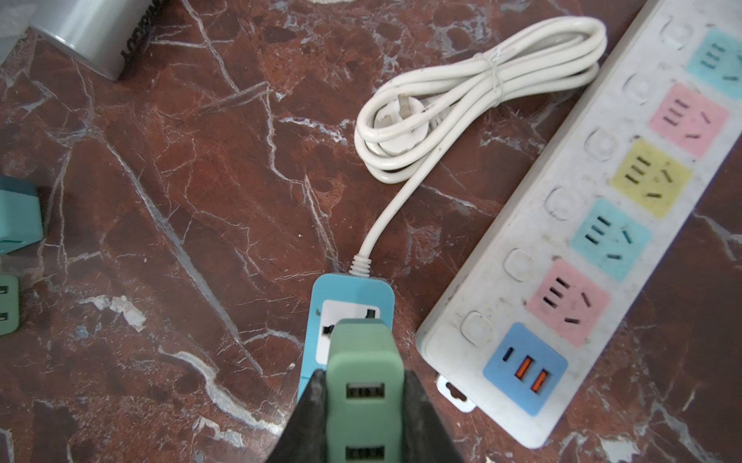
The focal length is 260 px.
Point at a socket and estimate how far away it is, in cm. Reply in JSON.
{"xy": [650, 177], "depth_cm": 15.1}
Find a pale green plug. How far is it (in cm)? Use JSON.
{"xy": [364, 360], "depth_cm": 8.7}
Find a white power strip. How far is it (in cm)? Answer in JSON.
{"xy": [519, 326], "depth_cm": 14.5}
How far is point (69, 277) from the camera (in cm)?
19.8
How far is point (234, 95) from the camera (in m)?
0.209
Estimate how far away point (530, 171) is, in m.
0.175
